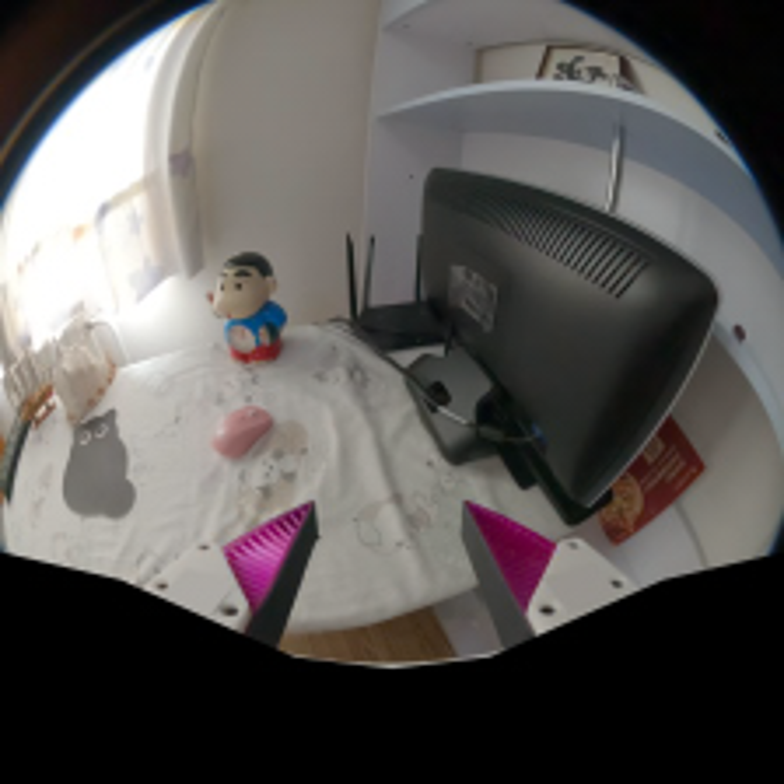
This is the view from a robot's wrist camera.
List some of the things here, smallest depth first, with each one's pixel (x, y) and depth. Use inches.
black computer monitor: [586, 327]; 9.2 in
pink computer mouse: [243, 428]; 17.3 in
cartoon boy figurine: [246, 285]; 18.7 in

